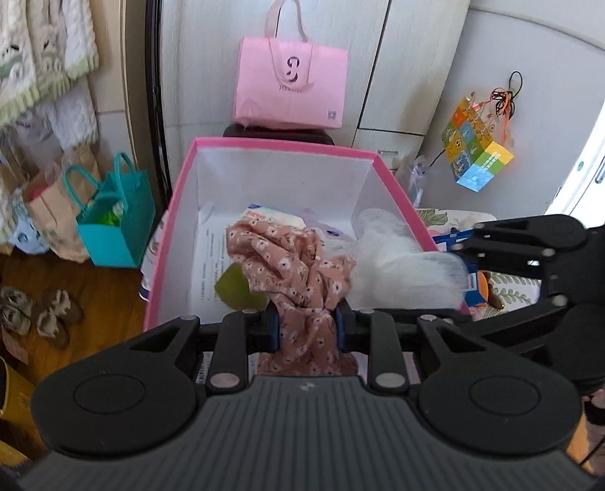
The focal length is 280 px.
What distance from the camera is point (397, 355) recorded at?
2.87 inches

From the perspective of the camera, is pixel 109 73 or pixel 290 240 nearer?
pixel 290 240

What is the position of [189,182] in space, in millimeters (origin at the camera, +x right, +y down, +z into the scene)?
(-107, -47, 243)

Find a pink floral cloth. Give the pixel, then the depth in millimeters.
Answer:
[291,261], 132 millimeters

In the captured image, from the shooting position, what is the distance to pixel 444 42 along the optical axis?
78.4 centimetres

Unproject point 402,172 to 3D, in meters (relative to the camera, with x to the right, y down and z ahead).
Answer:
(0.424, -0.267, 1.158)

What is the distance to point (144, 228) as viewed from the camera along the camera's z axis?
83.9 cm

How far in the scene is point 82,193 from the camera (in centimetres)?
71.1

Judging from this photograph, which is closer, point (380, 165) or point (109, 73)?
point (380, 165)

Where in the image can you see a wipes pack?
(270, 217)

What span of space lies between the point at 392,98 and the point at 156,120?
2.652 feet

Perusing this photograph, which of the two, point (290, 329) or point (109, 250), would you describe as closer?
point (290, 329)

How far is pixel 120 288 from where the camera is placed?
36.02 inches

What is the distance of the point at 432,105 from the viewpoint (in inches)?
38.98

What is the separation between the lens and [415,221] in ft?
0.782

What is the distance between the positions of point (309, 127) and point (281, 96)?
12.5cm

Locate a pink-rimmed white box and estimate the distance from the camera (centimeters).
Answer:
(280,145), 28.2 centimeters

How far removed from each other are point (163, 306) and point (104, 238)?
2.364ft

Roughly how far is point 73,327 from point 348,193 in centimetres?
108.1

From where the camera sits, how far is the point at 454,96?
90.2 centimetres

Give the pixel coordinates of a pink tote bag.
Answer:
[289, 87]
